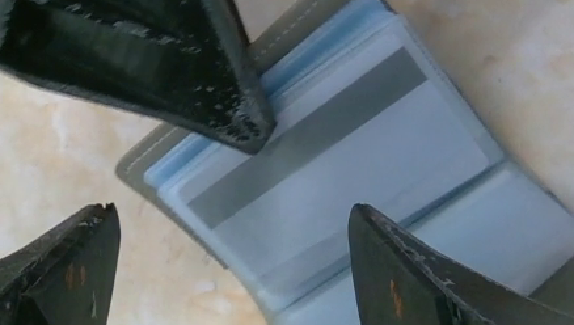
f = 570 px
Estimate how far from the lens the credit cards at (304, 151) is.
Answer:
7.0 inches
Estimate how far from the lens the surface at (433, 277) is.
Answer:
3.8 inches
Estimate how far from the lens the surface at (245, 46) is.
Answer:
6.8 inches
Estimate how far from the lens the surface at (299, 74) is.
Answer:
6.7 inches
